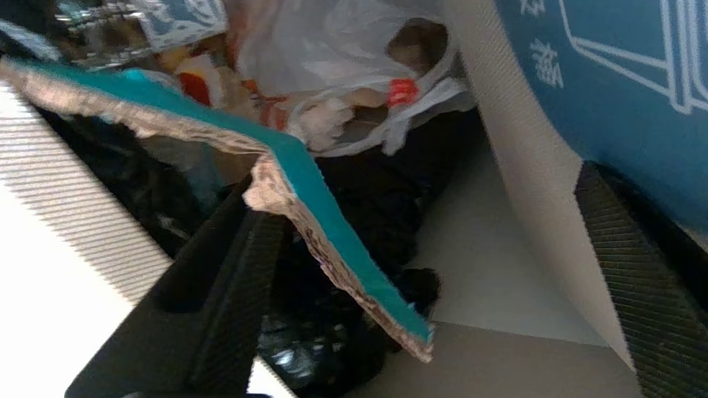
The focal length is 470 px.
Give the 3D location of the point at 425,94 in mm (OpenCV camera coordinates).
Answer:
(66, -96, 423)

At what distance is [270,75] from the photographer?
47.9 cm

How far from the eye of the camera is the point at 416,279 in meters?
0.371

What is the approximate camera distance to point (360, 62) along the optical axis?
436 millimetres

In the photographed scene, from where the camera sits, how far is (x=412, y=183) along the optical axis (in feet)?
1.541

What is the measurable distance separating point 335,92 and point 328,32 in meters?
0.058

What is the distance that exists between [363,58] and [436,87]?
7.4 cm

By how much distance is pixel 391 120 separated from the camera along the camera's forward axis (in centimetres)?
44.4

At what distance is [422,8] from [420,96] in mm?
76

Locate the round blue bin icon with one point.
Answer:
[654,73]

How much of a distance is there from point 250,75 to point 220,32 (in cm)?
4.9

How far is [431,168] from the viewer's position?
18.98 inches

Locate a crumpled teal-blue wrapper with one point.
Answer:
(309, 182)

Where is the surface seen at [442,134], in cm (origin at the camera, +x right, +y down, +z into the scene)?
(9.5, -6.9, 49.4)

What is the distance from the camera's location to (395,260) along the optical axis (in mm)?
404

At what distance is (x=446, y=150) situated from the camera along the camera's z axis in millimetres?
492
